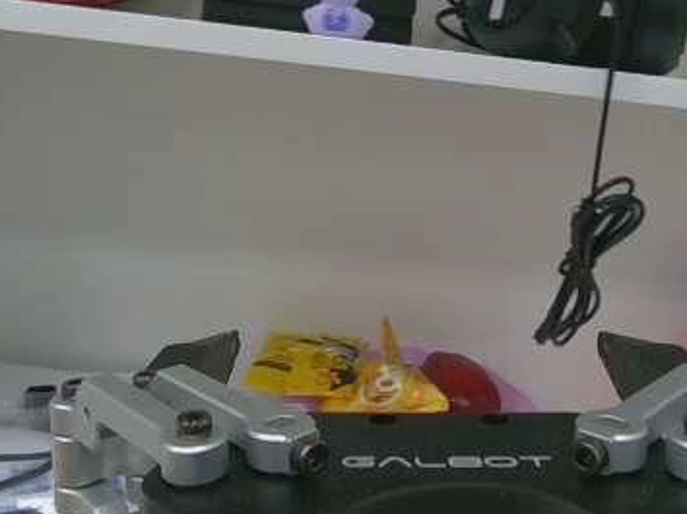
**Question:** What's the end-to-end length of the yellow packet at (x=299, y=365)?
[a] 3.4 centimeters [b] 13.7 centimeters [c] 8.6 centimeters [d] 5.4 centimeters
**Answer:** [c]

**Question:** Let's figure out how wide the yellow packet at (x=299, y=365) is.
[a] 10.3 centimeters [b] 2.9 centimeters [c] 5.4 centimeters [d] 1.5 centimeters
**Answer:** [c]

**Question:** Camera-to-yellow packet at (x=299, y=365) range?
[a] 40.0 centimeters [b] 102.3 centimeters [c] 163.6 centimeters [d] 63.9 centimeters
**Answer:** [d]

